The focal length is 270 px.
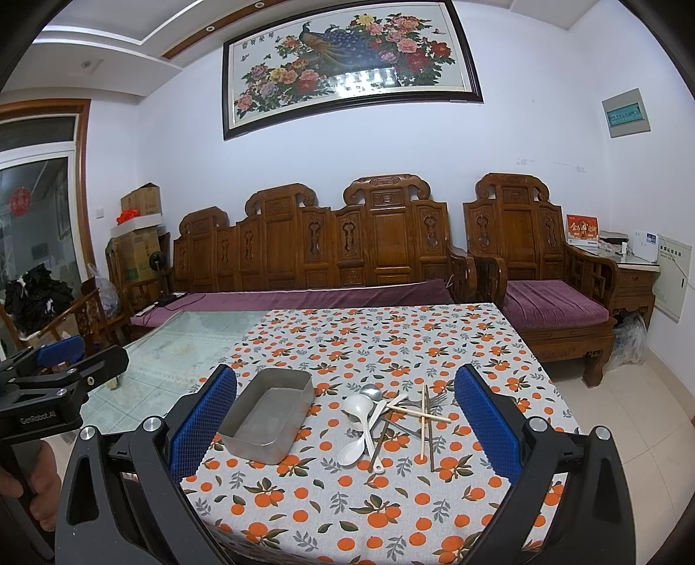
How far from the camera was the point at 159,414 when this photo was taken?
0.465 metres

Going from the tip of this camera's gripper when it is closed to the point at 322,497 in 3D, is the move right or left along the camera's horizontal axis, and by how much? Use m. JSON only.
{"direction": "left", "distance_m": 0.034}

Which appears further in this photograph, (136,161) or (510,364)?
(136,161)

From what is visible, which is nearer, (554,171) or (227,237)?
(554,171)

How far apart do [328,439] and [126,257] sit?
2177mm

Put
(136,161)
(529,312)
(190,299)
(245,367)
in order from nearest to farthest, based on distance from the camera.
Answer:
(245,367) < (529,312) < (190,299) < (136,161)

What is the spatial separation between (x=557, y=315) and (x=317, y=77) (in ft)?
6.339

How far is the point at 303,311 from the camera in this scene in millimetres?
984

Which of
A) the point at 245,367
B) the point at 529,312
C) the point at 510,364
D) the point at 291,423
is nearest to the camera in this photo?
the point at 291,423

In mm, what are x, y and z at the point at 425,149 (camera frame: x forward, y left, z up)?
(1402, -483, 869)

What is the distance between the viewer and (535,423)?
6.2 centimetres

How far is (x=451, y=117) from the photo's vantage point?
1.295 metres

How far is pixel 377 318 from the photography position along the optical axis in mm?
862

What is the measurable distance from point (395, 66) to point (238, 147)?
1.234 m

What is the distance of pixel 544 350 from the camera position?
0.877 metres

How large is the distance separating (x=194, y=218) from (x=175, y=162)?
1.953 feet

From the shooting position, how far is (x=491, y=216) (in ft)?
4.514

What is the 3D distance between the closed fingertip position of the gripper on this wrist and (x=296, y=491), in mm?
318

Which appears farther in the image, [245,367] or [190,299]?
[190,299]

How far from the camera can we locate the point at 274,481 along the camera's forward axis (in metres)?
0.325

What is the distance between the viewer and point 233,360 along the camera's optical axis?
686 millimetres

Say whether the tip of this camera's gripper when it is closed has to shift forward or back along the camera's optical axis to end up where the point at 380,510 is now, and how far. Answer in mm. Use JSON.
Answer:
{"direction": "forward", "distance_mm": 139}

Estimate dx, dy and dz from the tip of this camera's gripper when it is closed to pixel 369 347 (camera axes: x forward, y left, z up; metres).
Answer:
(0.565, -0.060, -0.106)

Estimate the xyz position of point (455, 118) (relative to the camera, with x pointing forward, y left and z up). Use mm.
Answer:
(1291, -680, 1076)

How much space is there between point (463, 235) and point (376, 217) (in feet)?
1.783

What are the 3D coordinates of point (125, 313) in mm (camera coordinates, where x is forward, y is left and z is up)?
(1500, 1651, -151)

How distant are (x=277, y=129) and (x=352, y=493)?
1928mm
